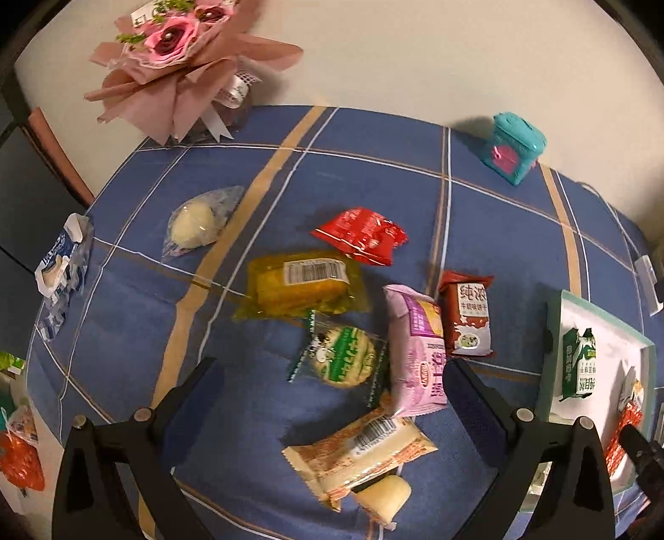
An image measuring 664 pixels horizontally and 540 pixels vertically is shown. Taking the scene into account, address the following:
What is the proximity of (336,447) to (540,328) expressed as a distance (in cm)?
23.2

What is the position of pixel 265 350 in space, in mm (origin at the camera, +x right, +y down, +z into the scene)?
(-57, 69, 212)

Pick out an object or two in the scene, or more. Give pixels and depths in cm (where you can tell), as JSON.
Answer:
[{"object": "beige pack", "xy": [359, 453], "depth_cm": 14.1}, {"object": "clear-wrapped bun", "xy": [199, 220]}, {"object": "red packet", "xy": [359, 235], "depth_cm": 21.1}, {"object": "brown-red packet", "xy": [466, 318], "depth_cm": 19.4}, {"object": "teal box", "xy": [512, 147], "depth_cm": 26.0}, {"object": "pink bouquet", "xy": [180, 57]}]

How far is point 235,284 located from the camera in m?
0.244

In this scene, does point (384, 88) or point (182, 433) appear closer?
point (182, 433)

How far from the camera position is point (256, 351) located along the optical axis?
0.211 meters

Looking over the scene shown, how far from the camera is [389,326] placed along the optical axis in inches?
7.55

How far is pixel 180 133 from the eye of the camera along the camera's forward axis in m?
0.273

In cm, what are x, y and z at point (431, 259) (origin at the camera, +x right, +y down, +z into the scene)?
(9.9, -1.1, 24.6)

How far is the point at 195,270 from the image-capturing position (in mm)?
253

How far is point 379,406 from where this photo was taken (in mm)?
173

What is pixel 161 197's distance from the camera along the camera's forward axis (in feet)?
1.048

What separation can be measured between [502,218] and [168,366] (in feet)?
1.341

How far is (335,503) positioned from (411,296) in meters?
0.170

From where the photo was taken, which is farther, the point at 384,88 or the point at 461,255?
the point at 384,88

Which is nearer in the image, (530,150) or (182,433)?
(182,433)

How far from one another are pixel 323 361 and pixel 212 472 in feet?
0.482

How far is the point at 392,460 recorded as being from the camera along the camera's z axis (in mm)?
139
